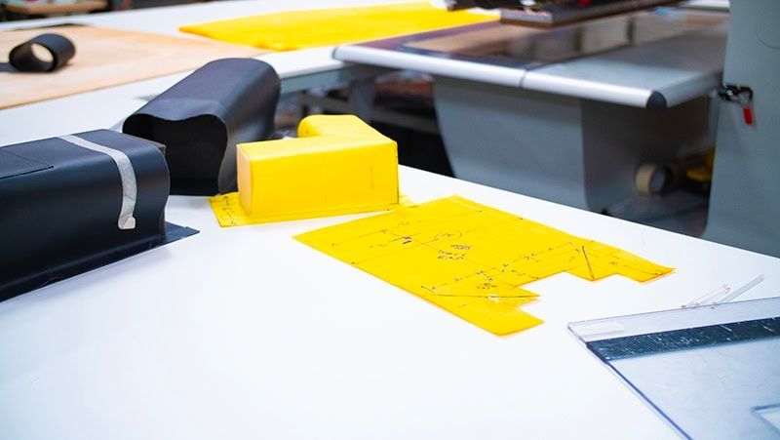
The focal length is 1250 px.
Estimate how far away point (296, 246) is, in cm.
134.9
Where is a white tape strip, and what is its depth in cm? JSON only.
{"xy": [123, 174], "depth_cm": 128.8}
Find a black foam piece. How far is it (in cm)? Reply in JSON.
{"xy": [210, 121], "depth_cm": 146.3}
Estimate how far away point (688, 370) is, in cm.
111.2
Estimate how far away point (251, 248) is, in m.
1.344
